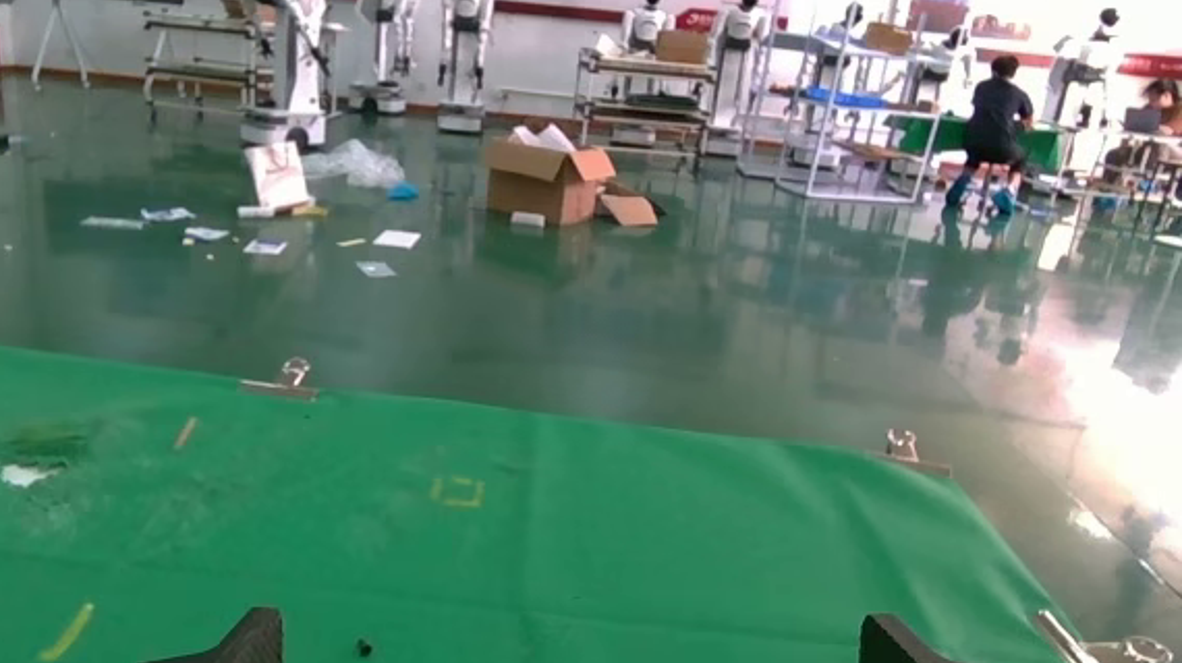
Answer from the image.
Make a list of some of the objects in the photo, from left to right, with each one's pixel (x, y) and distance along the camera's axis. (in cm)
clear plastic bag: [361, 166]; 505.9 cm
white paper sheet: [392, 239]; 403.3 cm
cardboard box: [560, 187]; 417.8 cm
cardboard box: [672, 46]; 598.5 cm
cardboard box: [888, 38]; 537.3 cm
humanoid robot: [1081, 71]; 504.0 cm

